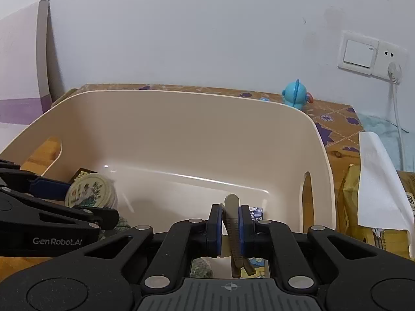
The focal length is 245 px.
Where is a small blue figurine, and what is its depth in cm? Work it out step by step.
Location: (295, 93)
Edge pixels: (286, 86), (306, 104)
Apparent size = sqrt((306 - 286)^2 + (104 - 86)^2) = 27 px
Physical size ≈ 5.2 cm
Depth = focal length * physical size / apparent size = 245 * 5.2 / 27 = 47.2 cm
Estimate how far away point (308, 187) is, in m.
0.213
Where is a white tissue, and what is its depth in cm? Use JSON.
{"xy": [380, 186], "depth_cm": 22.5}
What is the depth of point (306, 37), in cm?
46.8
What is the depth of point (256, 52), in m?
0.510
